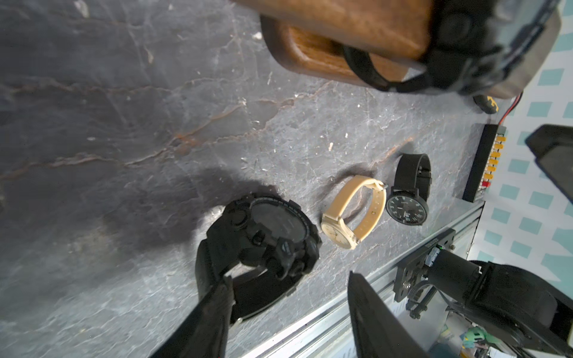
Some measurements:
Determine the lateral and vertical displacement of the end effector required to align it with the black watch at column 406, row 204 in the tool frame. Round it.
0.12 m right; 0.03 m down.
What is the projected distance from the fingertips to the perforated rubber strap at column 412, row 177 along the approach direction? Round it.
0.12 m.
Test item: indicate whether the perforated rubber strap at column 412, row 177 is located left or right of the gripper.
Right.
